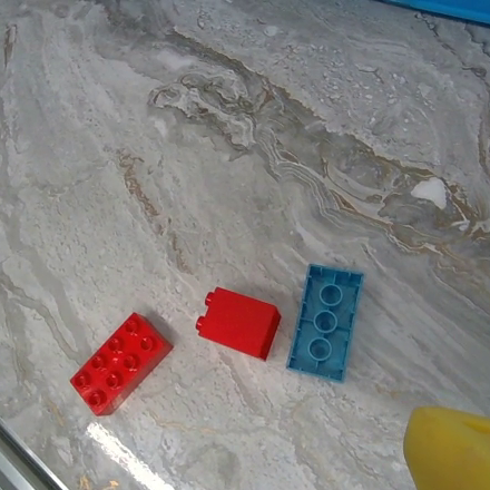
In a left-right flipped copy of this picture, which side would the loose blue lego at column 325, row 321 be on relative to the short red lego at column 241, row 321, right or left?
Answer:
left
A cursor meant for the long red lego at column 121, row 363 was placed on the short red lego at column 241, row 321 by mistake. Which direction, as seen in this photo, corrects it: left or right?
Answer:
left
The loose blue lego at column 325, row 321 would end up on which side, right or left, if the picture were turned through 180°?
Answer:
left
